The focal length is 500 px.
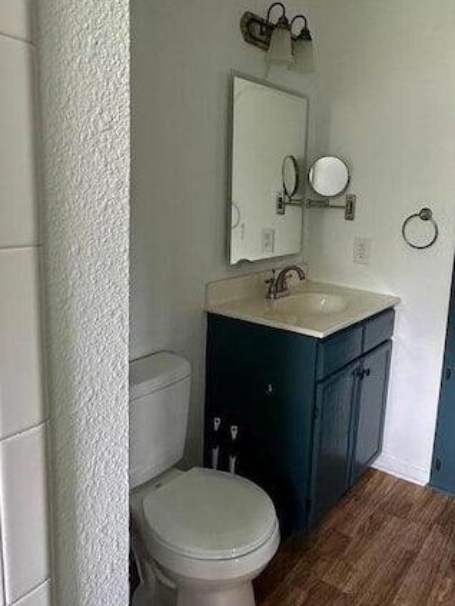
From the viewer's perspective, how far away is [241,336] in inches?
78.0

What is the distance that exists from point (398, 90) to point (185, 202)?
1143 millimetres

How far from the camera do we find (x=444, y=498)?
7.50 feet

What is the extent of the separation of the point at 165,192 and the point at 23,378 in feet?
4.44

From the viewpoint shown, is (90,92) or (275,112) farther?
(275,112)

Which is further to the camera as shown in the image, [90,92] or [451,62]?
[451,62]

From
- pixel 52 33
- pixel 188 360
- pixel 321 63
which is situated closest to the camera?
pixel 52 33

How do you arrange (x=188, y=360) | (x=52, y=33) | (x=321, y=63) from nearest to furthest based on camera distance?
(x=52, y=33)
(x=188, y=360)
(x=321, y=63)

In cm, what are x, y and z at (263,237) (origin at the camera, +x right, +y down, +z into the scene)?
(18, -30, 223)

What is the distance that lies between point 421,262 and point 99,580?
6.41ft

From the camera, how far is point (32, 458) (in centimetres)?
53

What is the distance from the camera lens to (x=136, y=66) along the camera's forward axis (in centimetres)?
158

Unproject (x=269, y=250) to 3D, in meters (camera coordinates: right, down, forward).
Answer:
(0.21, -0.25, 2.28)

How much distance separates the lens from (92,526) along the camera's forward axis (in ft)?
2.07

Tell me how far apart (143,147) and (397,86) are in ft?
4.10

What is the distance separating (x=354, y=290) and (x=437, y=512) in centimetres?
107

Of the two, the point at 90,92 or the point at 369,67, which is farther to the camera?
the point at 369,67

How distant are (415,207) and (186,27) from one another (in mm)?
1229

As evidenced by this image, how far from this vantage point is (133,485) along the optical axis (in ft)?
5.70

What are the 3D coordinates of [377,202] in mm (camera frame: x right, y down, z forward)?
(727, -492, 2301)

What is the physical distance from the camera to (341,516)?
2199mm

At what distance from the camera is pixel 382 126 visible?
87.6 inches

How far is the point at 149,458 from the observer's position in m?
1.73
